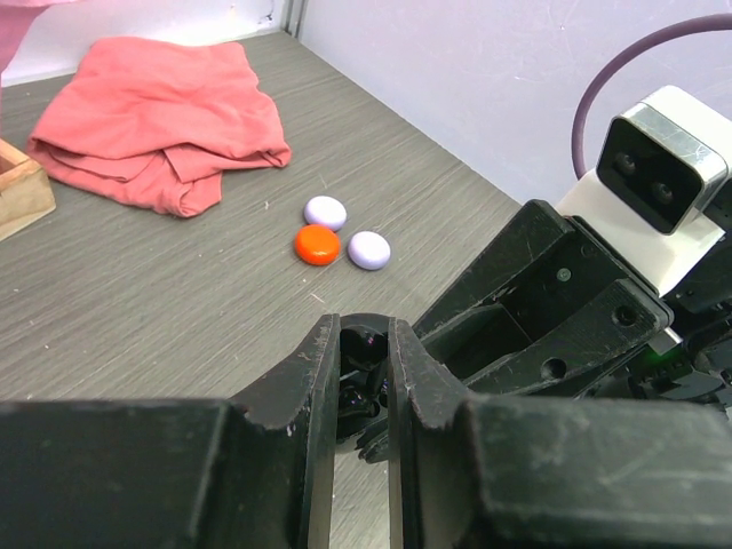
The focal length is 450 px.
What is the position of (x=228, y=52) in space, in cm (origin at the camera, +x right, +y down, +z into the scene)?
(-19.6, -31.8, 63.2)

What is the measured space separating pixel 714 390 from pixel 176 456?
0.347 meters

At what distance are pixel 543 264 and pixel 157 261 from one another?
14.38 inches

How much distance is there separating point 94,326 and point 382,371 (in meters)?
0.322

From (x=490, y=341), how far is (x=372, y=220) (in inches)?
14.38

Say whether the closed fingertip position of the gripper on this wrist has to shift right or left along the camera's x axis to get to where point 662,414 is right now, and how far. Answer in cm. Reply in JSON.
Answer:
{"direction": "right", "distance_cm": 2.5}

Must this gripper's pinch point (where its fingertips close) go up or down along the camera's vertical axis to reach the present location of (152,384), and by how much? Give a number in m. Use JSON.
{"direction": "down", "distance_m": 0.071}

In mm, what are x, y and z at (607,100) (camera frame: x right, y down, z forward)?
(316, -230, 580)

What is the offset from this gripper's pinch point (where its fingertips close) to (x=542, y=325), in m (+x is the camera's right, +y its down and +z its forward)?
(0.082, 0.005, 0.052)

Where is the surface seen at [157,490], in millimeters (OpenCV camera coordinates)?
(-14, 15, 31)

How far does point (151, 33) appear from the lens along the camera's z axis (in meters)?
0.636

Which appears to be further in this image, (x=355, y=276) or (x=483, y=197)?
(x=483, y=197)

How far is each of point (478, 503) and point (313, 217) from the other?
48.6cm

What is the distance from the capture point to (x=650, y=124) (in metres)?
0.157

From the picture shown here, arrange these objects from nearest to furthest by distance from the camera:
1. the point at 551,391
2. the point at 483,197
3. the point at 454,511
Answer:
the point at 454,511
the point at 551,391
the point at 483,197

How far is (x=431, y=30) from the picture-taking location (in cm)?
67.7

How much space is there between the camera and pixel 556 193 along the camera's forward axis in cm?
68.1

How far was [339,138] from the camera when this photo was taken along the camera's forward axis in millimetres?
645

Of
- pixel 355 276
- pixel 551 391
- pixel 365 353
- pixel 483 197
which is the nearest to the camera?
pixel 365 353

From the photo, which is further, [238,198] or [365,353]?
[238,198]

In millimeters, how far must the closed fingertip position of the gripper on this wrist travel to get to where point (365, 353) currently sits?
9

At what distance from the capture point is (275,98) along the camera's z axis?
0.657 meters

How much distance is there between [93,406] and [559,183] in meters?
0.725

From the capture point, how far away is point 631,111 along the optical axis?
0.161 m

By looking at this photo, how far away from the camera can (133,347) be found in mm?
375

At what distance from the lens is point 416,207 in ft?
1.981

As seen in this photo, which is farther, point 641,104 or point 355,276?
point 355,276
